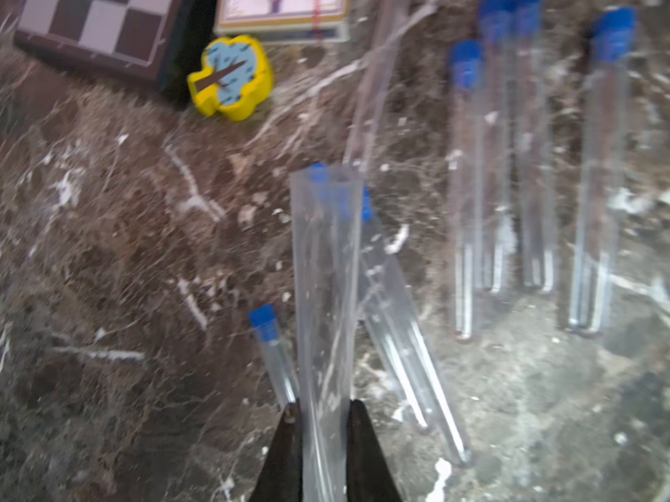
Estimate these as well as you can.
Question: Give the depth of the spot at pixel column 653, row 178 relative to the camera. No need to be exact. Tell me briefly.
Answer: It's about 17 cm away.

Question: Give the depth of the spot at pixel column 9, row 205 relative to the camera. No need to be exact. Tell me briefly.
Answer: It's about 24 cm away.

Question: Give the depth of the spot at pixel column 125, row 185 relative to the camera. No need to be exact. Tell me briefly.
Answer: It's about 22 cm away.

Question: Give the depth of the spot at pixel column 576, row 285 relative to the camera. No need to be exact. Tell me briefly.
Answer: It's about 17 cm away.

